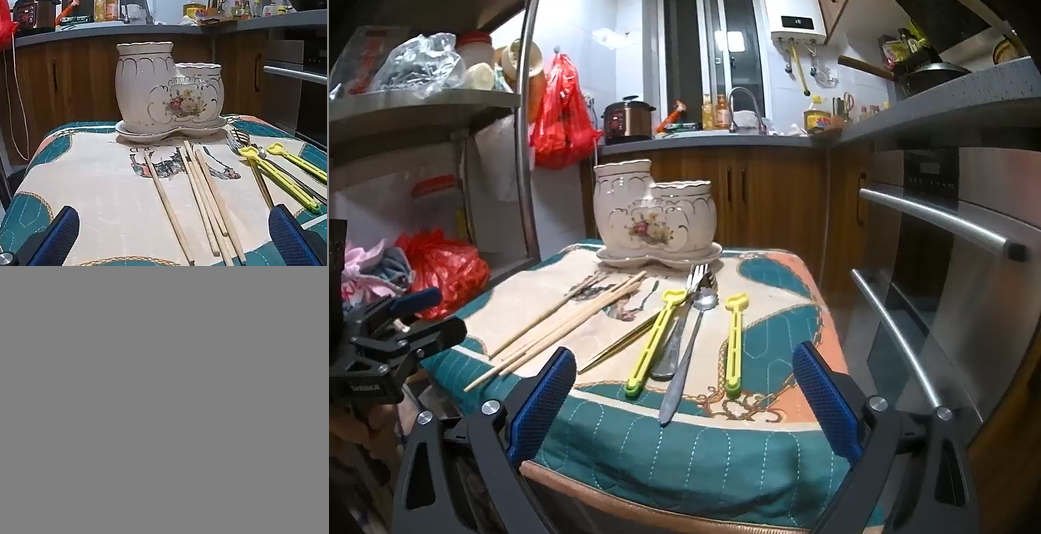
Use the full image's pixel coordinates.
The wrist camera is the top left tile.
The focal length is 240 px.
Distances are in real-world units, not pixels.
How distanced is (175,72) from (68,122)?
38.56 inches

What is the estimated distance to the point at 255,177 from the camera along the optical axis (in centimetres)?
25.2

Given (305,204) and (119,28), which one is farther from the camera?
(119,28)

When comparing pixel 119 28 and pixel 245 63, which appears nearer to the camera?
pixel 245 63

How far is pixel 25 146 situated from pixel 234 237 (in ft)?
4.25

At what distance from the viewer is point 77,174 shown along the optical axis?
262 millimetres

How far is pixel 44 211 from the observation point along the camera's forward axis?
7.56 inches

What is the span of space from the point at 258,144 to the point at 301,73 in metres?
0.37

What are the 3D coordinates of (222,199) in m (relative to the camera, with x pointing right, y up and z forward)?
(0.056, -0.063, 0.213)

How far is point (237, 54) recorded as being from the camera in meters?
0.98

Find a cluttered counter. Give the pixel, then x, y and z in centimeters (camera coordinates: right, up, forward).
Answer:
(137, 27), at (-13.4, 52.4, 108.2)

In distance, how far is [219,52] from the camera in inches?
45.16

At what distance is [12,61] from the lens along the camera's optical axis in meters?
1.00

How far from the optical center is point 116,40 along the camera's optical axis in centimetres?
109.9

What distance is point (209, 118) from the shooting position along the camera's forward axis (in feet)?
1.20

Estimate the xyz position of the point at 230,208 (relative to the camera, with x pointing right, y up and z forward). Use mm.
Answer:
(60, -68, 199)

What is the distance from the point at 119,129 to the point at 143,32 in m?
0.89

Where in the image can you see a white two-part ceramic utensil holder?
(169, 90)

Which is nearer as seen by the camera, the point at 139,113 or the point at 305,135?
the point at 139,113
